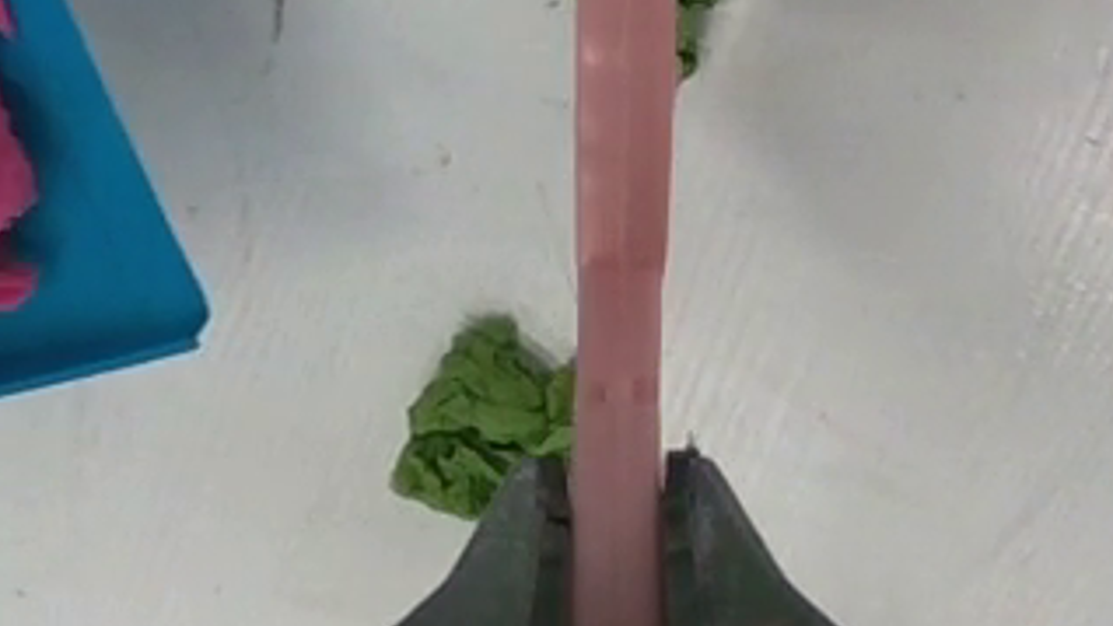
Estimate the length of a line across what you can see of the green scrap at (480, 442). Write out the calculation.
True span: about 4.7 cm
Endpoints: (438, 510), (537, 353)
Span in the image = sqrt((537 - 438)^2 + (510 - 353)^2) = 186 px
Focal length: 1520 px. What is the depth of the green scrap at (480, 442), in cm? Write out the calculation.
Depth = focal length * true span / span in the image = 1520 * 4.7 / 186 = 38.4 cm
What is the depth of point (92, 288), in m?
0.318
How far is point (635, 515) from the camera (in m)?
0.116
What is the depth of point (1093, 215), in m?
0.345
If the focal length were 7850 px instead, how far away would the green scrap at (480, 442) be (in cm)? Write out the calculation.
Depth = focal length * true span / span in the image = 7850 * 4.7 / 186 = 198.4 cm
